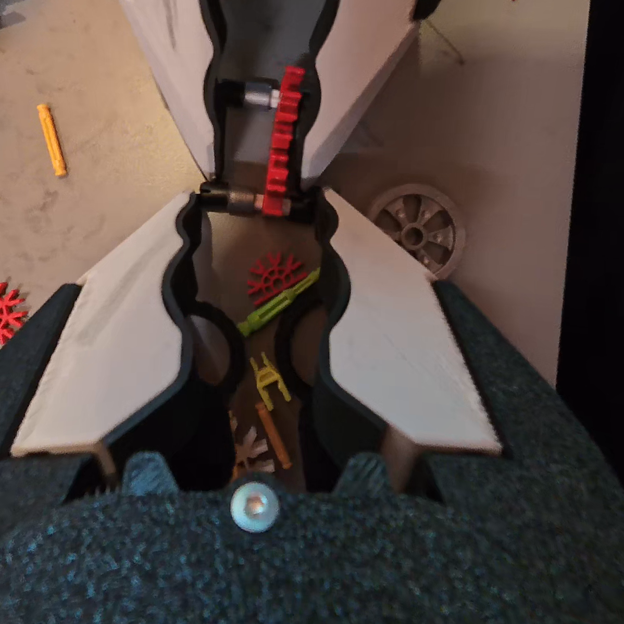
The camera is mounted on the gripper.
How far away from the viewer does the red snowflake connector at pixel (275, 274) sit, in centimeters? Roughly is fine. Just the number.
15
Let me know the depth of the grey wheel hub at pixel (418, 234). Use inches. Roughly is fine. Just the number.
6
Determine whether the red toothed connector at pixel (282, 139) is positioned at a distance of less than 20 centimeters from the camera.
Yes.
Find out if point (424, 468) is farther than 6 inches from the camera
No.
